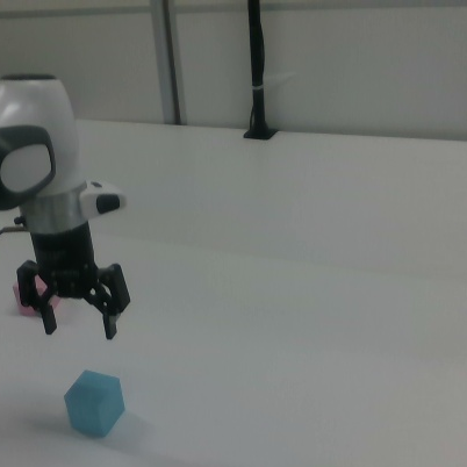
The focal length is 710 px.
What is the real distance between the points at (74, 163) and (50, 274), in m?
0.159
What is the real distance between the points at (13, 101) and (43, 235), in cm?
17.6
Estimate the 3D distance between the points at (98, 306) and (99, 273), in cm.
4.5
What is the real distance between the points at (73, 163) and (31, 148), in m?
0.087
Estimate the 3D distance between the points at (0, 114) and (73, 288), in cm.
24.8
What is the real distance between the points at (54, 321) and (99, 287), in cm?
9.5
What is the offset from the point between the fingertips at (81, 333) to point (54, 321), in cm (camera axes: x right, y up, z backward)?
-4.0, 1.7, -1.5
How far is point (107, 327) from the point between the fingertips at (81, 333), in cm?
5.3
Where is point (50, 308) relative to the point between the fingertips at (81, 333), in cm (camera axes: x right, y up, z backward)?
-4.3, 3.5, -0.4
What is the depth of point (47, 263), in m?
0.878
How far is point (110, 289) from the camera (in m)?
0.895
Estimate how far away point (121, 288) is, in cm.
90.7
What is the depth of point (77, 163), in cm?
84.7
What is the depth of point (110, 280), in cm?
88.8
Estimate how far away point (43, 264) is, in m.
0.882
